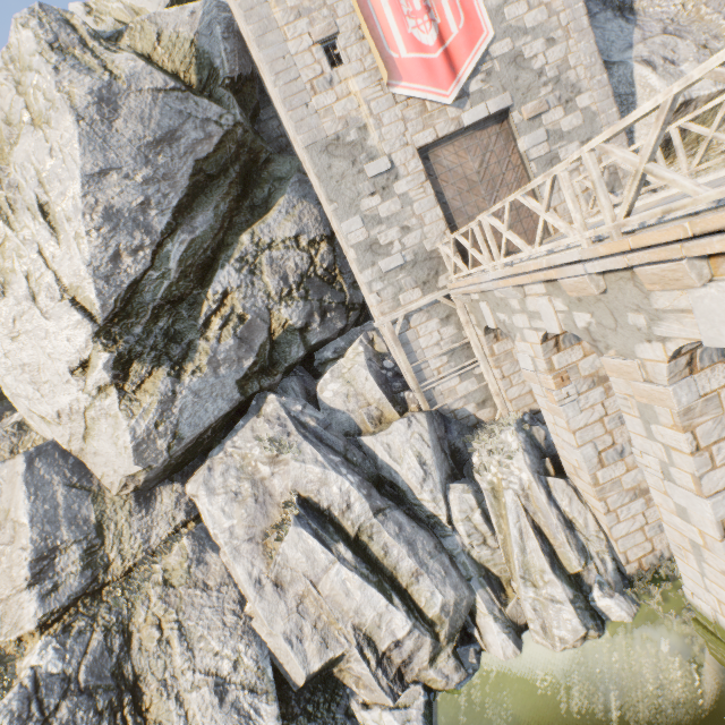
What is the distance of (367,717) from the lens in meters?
8.62

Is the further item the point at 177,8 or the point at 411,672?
the point at 177,8

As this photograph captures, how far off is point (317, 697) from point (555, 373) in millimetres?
9843

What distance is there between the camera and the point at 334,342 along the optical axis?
13.0m

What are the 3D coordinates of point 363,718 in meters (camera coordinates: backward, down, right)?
(-8.71, 8.56, 0.01)

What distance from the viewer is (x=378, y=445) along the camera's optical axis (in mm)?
10578

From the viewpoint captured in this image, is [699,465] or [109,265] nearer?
[699,465]

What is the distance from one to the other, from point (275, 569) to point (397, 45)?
1446cm

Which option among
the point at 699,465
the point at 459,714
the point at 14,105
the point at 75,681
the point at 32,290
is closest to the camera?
the point at 699,465

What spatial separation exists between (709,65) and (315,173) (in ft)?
30.2

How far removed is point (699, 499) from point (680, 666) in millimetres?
4449

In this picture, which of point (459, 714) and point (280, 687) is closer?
point (459, 714)

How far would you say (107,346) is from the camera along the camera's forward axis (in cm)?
991

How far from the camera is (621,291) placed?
5020mm

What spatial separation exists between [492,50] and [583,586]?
14.5 meters

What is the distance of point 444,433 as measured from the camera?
37.1ft

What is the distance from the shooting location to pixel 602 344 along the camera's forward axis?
591cm

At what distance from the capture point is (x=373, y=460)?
35.7 ft

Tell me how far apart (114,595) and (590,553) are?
1255 centimetres

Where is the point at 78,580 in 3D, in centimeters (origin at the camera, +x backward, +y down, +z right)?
(-994, 598, -778)

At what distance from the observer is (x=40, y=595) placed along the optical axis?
31.3 ft

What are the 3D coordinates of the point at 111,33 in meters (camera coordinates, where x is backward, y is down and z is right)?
(-12.83, -11.65, -8.88)

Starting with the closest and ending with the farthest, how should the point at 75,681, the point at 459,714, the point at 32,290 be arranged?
the point at 459,714, the point at 75,681, the point at 32,290
